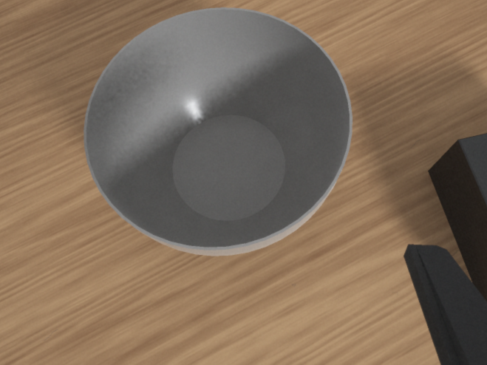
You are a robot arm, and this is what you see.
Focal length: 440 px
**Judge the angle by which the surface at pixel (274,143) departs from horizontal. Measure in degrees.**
around 1 degree

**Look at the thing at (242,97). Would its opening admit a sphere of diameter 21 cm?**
nope

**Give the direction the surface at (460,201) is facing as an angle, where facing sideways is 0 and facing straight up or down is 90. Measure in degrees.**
around 0 degrees

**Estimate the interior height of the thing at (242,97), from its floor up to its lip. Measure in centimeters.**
around 6 cm

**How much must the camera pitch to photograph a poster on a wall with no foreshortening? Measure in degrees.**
around 71 degrees

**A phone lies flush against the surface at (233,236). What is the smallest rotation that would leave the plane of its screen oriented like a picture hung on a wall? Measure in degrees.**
around 38 degrees

